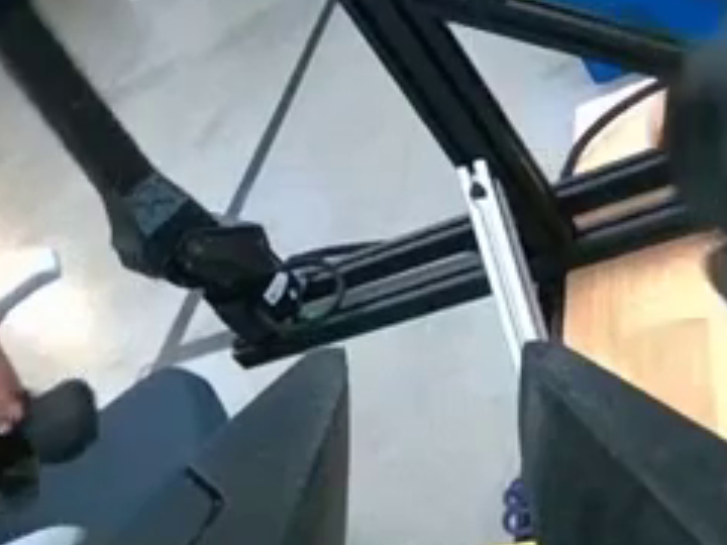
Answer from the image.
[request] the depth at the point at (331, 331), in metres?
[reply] 0.759m
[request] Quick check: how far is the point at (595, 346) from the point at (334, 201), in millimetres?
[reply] 2216mm
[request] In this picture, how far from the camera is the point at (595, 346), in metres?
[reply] 0.602m
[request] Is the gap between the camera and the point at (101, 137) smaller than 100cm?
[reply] Yes
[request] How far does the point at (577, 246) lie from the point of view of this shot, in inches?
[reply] 25.6in
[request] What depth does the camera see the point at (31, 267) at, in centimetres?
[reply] 141.8cm
